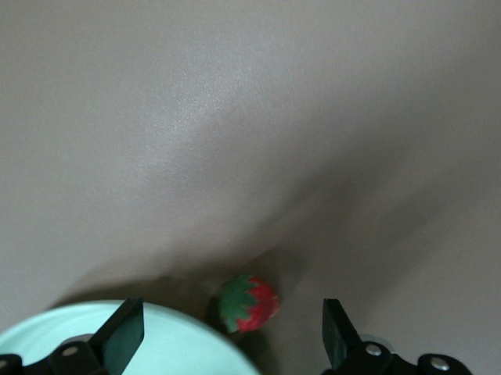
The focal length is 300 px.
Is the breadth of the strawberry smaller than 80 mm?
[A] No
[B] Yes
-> [B] Yes
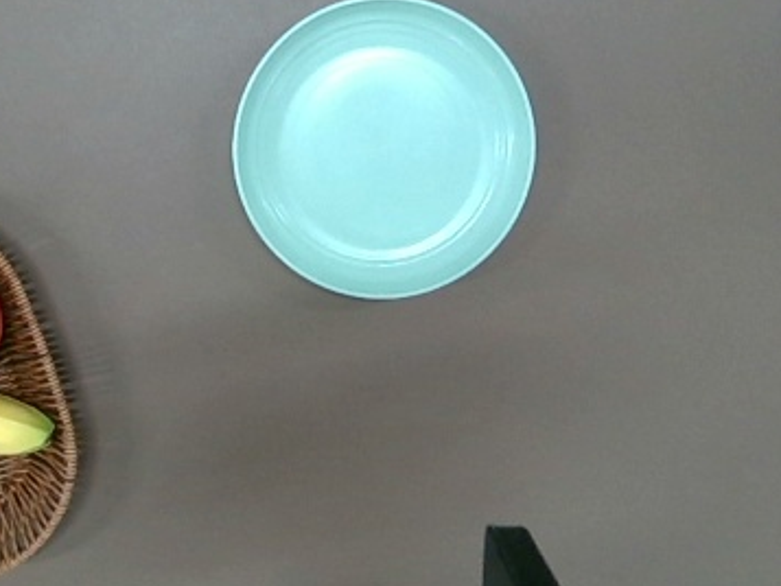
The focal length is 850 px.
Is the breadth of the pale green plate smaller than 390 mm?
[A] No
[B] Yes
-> [B] Yes
